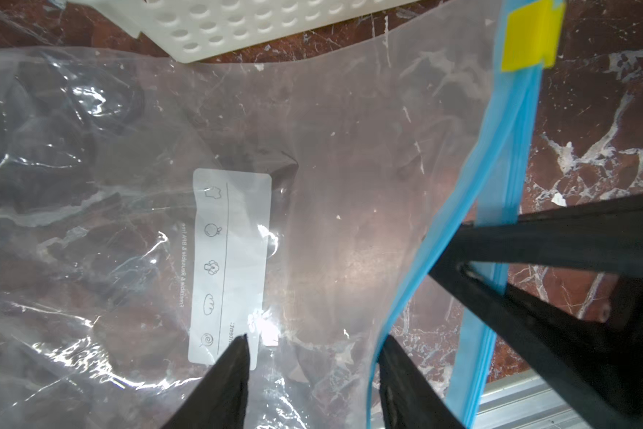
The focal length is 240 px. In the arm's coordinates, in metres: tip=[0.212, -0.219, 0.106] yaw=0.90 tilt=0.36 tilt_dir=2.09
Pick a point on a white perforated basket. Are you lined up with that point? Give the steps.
White perforated basket: pixel (197, 24)
Spot straight below the gripper: (296, 261)
Error right in the image ~ -0.052 m
Error up in the image ~ 0.133 m
Image right, in the arm's axes = (cos(yaw), sin(yaw)) = (cos(0.90), sin(0.90)) = (0.622, 0.783)
Image up, in the arm's axes = (-sin(yaw), cos(yaw)) = (-0.783, 0.622)
Move = error right * image right + error up * image up = -0.052 * (0.622, 0.783) + 0.133 * (-0.783, 0.622) = (-0.136, 0.042) m
Goal = tip + move = (0.212, -0.219) + (-0.136, 0.042) = (0.076, -0.177) m
Length of the move = sqrt((-0.136)**2 + 0.042**2) = 0.142 m
Lined up (within 0.02 m)? 0.142 >= 0.02, so no
